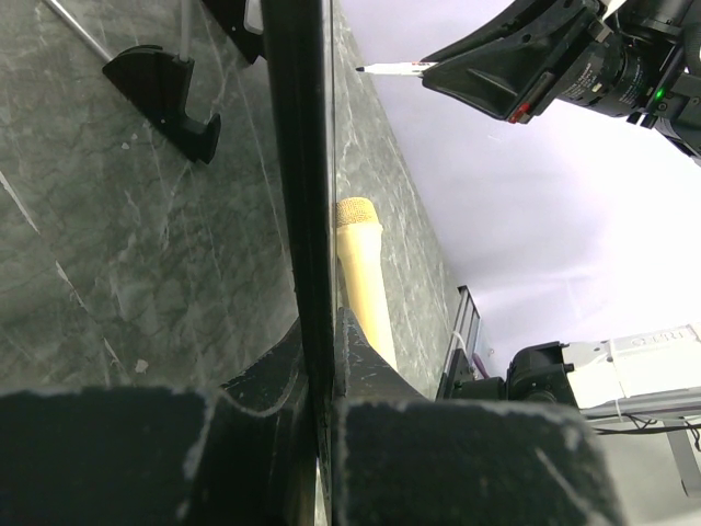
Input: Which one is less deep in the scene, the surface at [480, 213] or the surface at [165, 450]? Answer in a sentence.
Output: Between the surface at [480, 213] and the surface at [165, 450], the one more in the foreground is the surface at [165, 450].
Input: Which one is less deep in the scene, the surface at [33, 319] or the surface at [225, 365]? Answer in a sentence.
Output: Between the surface at [33, 319] and the surface at [225, 365], the one more in the foreground is the surface at [33, 319].
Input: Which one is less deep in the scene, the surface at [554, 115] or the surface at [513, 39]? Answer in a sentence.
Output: Between the surface at [554, 115] and the surface at [513, 39], the one more in the foreground is the surface at [513, 39].
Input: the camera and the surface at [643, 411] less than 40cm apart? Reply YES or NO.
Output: NO
